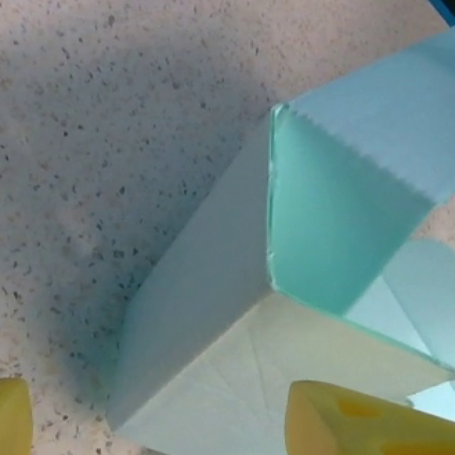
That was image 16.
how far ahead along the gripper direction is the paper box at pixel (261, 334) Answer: 23mm
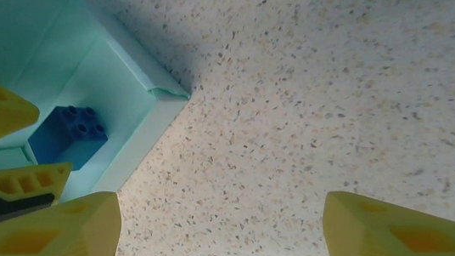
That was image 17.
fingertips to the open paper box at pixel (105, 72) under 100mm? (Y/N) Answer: N
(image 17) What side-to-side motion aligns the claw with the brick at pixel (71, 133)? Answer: Left 100mm
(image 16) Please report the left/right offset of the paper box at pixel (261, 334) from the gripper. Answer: Right 22mm
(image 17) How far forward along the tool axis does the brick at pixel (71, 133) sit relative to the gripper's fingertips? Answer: 118mm
